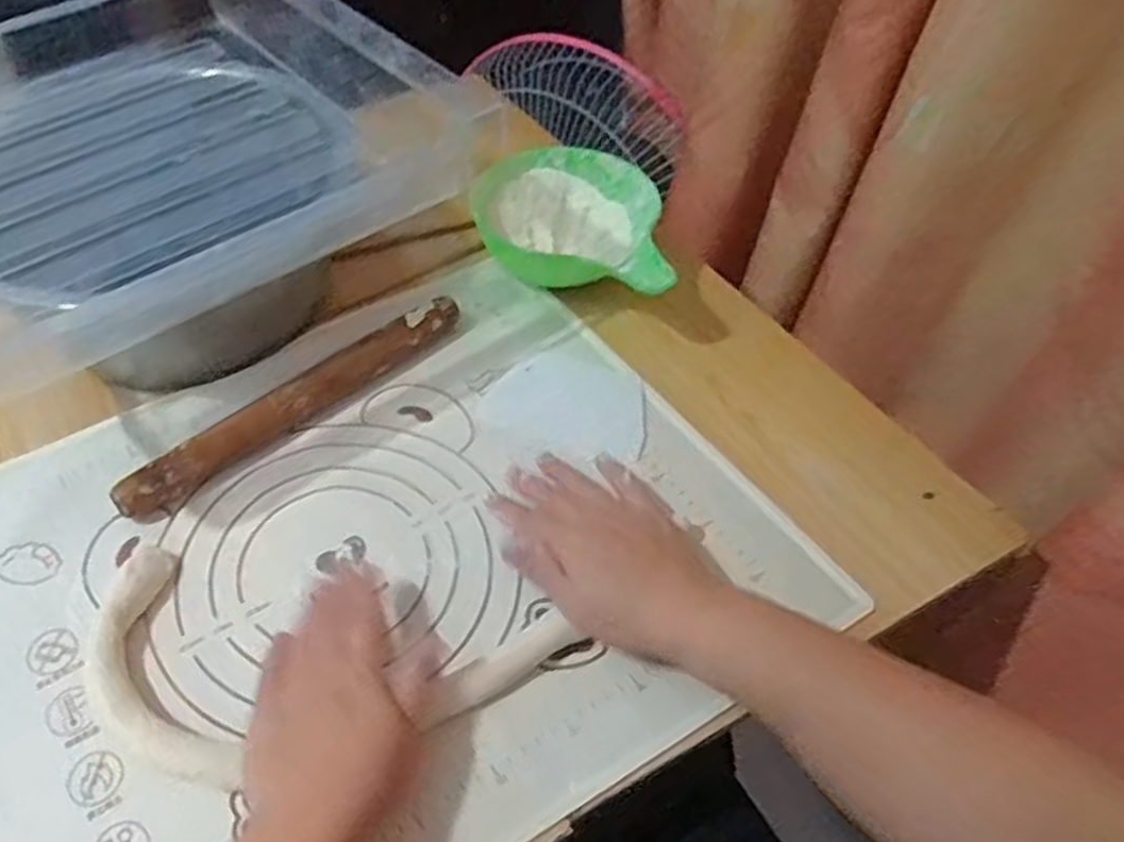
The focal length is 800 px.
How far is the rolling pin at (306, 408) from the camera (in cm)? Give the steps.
Endpoints: (119, 512), (459, 309)
Actual size ≈ 28.1 cm
Size in pixels = √((459 - 119)² + (512 - 309)²) = 396 px
Depth = focal length × actual size / size in pixels = 800 × 28.1 / 396 = 56.8 cm
